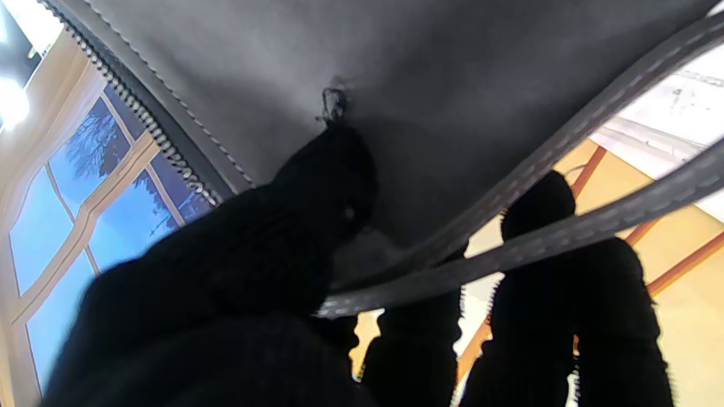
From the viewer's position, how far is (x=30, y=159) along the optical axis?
97.6 centimetres

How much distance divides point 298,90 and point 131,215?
73.3cm

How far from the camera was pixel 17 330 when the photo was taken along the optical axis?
0.82m

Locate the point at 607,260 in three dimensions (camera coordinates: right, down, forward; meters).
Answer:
(0.065, 0.015, 0.107)

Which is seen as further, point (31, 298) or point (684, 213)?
point (31, 298)

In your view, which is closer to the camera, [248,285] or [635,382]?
[248,285]

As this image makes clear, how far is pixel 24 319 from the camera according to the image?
824mm

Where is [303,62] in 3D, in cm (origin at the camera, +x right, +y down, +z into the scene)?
(-1.7, -4.2, 12.8)

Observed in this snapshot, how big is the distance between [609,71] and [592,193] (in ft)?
1.40

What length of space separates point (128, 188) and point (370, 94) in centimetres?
78.0

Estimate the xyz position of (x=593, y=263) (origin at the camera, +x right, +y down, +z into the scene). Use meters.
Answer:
(0.062, 0.016, 0.108)

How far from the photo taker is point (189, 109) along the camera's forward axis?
150 millimetres

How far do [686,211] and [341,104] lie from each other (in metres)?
0.46

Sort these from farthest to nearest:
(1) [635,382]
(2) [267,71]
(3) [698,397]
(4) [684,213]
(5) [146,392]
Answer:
(4) [684,213] → (3) [698,397] → (2) [267,71] → (1) [635,382] → (5) [146,392]

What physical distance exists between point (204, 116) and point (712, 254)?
0.49 m

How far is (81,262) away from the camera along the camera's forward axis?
0.79 metres

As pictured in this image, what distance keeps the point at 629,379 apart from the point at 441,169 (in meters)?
0.07

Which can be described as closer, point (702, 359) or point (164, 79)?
point (164, 79)

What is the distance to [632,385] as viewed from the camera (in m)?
0.10

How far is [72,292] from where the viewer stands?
0.78 meters

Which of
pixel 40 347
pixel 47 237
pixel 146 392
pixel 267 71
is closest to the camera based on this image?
pixel 146 392

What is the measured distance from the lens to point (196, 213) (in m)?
0.67

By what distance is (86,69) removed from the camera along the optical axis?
96.7cm
